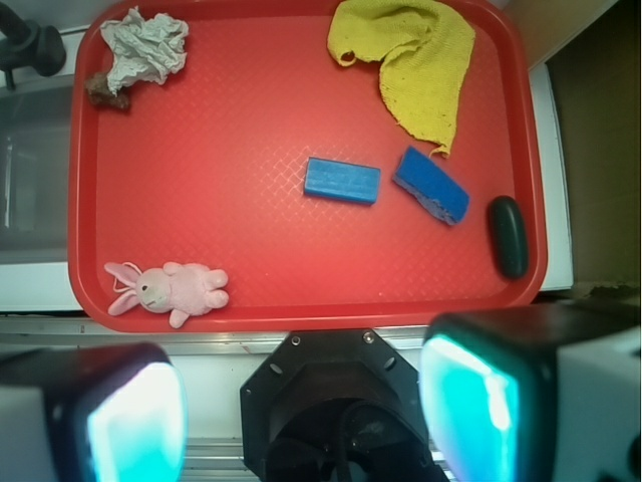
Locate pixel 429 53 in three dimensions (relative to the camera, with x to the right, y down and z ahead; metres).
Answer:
(0.111, -0.170, 0.283)

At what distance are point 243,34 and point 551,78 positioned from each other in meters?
0.294

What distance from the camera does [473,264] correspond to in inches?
11.06

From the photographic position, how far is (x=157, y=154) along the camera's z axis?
282 mm

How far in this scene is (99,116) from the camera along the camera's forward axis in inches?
11.16

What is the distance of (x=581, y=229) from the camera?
0.924ft

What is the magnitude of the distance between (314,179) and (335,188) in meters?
0.019

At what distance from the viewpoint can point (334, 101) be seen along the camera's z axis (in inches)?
11.33

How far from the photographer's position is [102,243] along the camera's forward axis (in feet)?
0.904

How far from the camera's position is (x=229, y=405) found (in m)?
0.281

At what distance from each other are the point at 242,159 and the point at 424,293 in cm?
19.3

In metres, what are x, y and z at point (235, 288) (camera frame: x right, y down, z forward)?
(-0.058, 0.036, 0.276)

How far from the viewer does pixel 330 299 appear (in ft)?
0.911

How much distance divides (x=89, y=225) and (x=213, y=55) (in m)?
0.183

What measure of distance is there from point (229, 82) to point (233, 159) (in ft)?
0.227

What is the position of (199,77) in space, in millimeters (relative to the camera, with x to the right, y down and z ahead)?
(-94, -148, 286)

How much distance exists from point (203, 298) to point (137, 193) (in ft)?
0.364

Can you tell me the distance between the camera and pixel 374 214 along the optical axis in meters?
0.282
